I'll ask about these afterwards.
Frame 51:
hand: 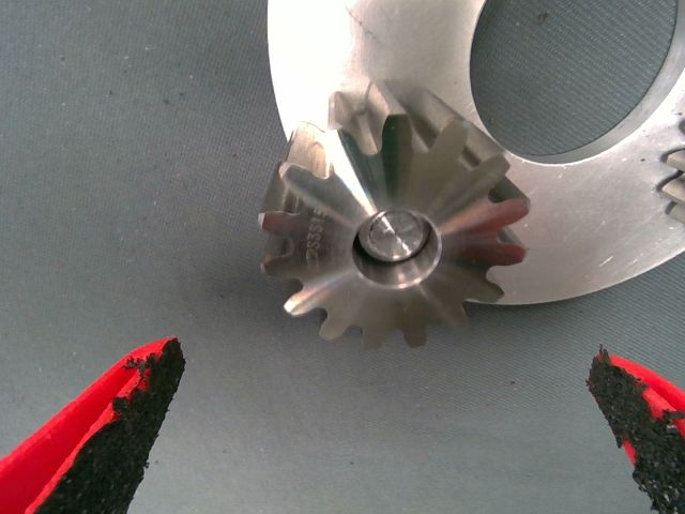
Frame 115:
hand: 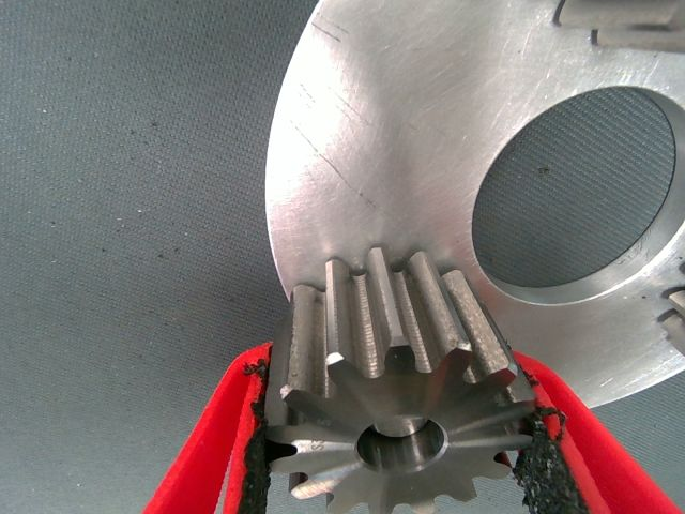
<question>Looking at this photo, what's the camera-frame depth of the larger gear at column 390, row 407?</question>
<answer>roughly 7.1 centimetres</answer>
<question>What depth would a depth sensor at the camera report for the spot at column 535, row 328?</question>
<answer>roughly 11.0 centimetres</answer>
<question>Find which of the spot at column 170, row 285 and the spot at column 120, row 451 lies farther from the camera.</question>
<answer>the spot at column 120, row 451</answer>
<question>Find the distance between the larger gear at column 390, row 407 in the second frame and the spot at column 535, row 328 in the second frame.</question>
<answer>roughly 5.7 centimetres</answer>
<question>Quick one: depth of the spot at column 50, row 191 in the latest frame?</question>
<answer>roughly 8.7 centimetres</answer>
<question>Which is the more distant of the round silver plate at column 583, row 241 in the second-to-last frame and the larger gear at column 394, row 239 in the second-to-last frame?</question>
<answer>the round silver plate</answer>
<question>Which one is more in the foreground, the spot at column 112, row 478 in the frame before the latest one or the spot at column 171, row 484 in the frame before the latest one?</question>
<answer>the spot at column 112, row 478 in the frame before the latest one</answer>
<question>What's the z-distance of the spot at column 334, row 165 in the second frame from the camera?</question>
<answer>roughly 8.3 centimetres</answer>
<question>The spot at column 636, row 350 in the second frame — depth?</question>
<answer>roughly 11.6 centimetres</answer>
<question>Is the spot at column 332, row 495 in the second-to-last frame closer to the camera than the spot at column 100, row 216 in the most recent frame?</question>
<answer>nope</answer>
